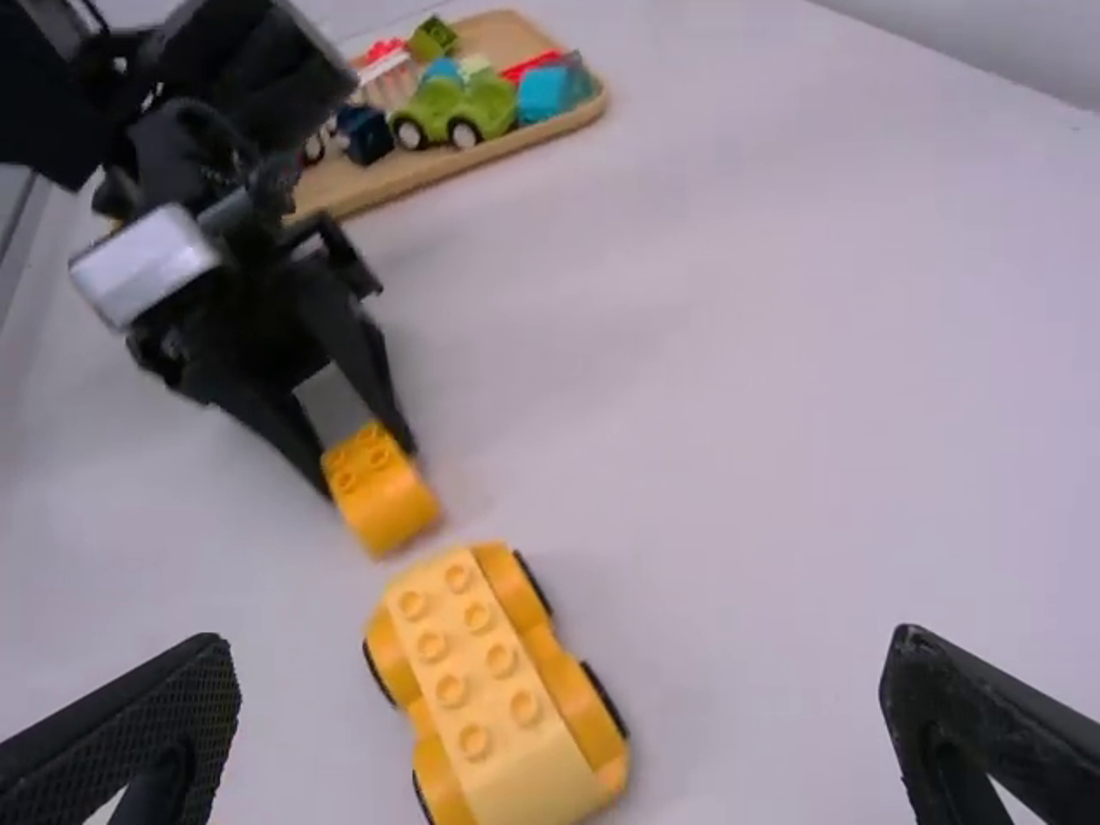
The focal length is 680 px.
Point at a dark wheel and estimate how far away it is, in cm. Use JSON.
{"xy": [624, 731], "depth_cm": 20.7}
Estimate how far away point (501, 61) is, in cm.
57.9
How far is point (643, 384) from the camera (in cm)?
31.0
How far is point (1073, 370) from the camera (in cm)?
26.8
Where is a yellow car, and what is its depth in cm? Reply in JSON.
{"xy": [521, 734], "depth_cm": 18.3}
